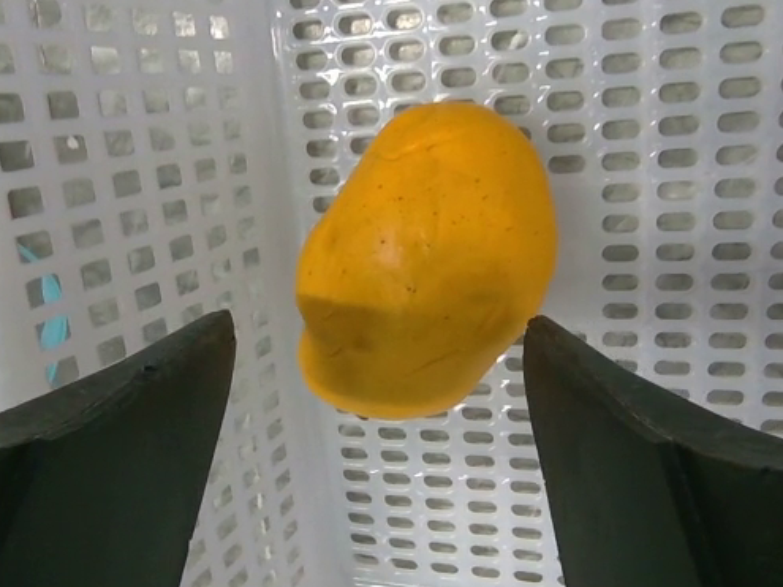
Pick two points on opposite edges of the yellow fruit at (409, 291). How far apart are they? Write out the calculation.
Physical span ~ 8.8 cm
Opposite edges: (332, 404), (520, 131)
Apparent span = sqrt((520 - 332)**2 + (404 - 131)**2) = 331 px
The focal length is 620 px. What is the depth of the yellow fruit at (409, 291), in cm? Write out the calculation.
Depth = focal length * physical span / apparent span = 620 * 8.8 / 331 = 16.5 cm
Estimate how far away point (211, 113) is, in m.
0.185
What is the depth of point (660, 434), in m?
0.078
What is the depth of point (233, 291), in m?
0.197
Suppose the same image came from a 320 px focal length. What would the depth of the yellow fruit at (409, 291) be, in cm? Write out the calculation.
Depth = focal length * physical span / apparent span = 320 * 8.8 / 331 = 8.5 cm
